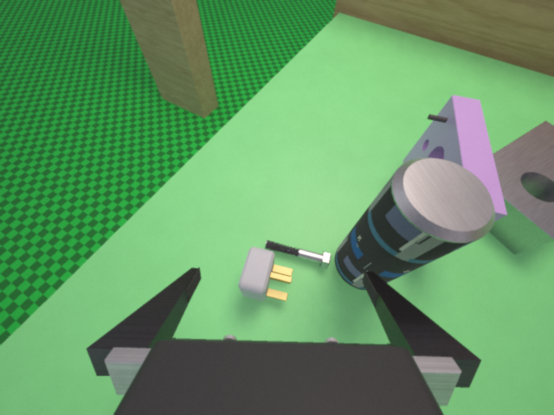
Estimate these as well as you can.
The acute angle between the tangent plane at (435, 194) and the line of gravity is 90 deg.
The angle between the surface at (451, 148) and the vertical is 0 deg.
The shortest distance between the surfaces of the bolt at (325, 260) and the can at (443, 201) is 0.006m.
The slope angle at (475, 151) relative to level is 0 deg.
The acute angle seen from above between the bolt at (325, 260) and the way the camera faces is 78 deg.
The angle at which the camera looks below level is 61 deg.
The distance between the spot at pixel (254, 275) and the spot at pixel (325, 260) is 0.073m.
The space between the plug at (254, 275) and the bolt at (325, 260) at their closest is 0.010m.
